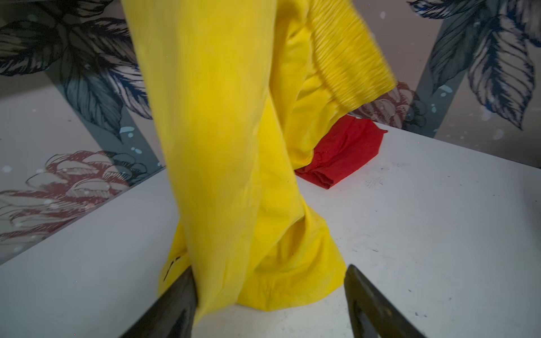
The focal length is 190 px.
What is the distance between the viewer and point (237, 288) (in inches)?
4.34

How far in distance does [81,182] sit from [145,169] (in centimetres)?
12.3

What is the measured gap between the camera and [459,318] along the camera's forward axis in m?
0.235

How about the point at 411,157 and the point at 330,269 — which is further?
the point at 411,157

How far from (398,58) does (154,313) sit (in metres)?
0.683

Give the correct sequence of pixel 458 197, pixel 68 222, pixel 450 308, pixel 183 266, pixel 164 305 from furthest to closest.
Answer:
pixel 68 222 → pixel 458 197 → pixel 450 308 → pixel 183 266 → pixel 164 305

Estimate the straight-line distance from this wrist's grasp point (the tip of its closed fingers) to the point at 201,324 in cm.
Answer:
23.1

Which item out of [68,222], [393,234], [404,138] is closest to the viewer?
[393,234]

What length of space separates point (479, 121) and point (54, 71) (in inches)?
36.64

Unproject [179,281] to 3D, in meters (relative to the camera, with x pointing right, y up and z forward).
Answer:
(-0.039, -0.047, 0.081)

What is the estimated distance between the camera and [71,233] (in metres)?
0.371

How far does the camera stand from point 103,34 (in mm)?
367

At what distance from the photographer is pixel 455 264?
27.9 centimetres

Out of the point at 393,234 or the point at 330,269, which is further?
the point at 393,234

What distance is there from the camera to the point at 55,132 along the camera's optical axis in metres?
0.364

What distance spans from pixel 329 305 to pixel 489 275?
230 millimetres

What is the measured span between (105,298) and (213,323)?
17.4 cm

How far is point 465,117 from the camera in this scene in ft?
1.621

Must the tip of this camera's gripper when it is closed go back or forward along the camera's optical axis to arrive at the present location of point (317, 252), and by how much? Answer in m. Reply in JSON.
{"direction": "forward", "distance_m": 0.157}

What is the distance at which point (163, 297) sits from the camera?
72mm

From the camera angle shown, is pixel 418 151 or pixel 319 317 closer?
pixel 319 317

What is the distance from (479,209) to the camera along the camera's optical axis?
13.34 inches

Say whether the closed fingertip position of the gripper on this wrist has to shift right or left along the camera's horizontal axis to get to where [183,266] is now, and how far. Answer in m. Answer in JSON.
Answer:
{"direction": "left", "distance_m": 0.069}

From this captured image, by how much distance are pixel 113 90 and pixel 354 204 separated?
0.548m

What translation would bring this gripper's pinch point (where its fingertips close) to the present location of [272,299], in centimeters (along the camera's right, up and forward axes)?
(0.4, -11.6, 15.8)

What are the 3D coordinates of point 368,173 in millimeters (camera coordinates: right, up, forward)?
(222, -19, 424)

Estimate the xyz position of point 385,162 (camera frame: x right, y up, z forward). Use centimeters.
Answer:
(27.3, 0.6, 44.6)
